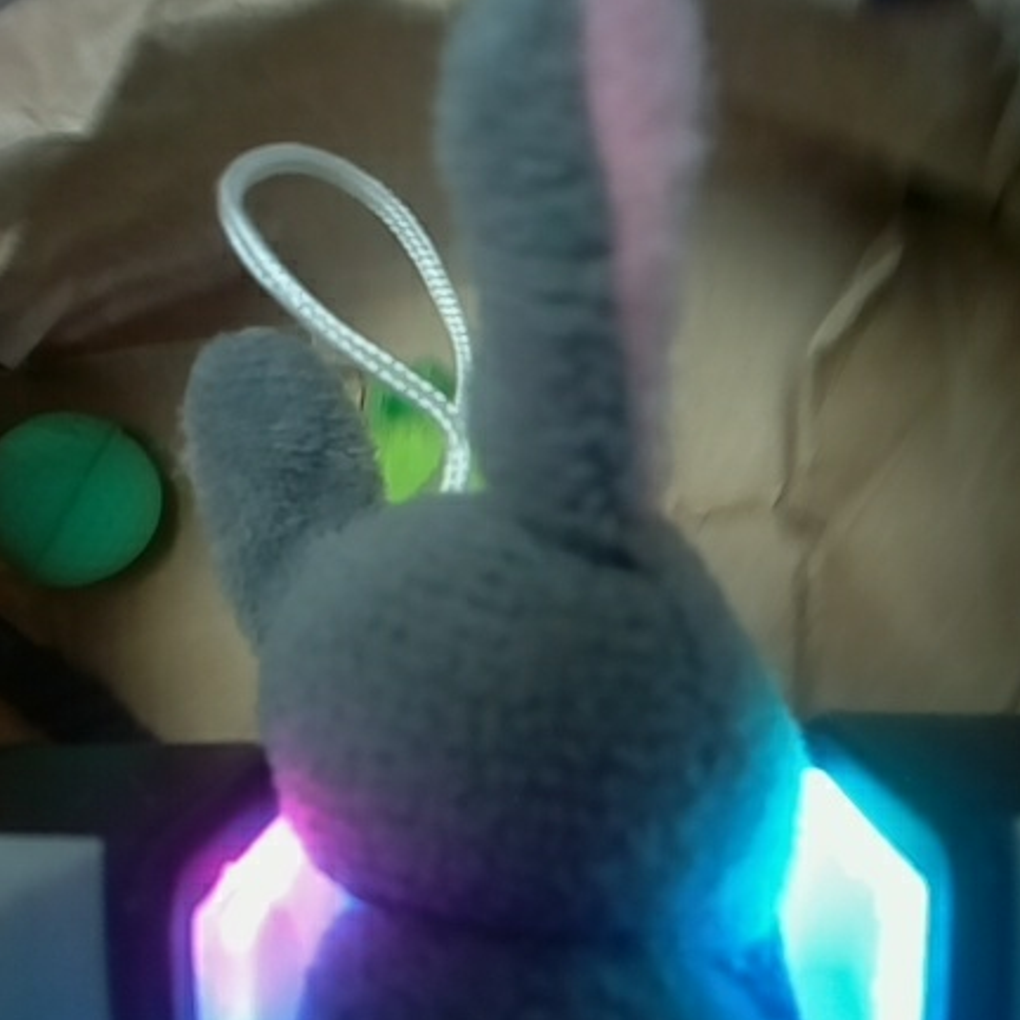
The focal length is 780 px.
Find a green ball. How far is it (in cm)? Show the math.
Position in the image: (67, 487)
Opposite edges: (5, 436), (131, 561)
Apparent size = √((131 − 5)² + (561 − 436)²) = 177 px
Actual size ≈ 3.9 cm
Depth = focal length × actual size / apparent size = 780 × 3.9 / 177 = 17.2 cm
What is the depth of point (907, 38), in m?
0.108
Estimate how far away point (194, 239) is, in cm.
18.5
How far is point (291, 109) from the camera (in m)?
0.156
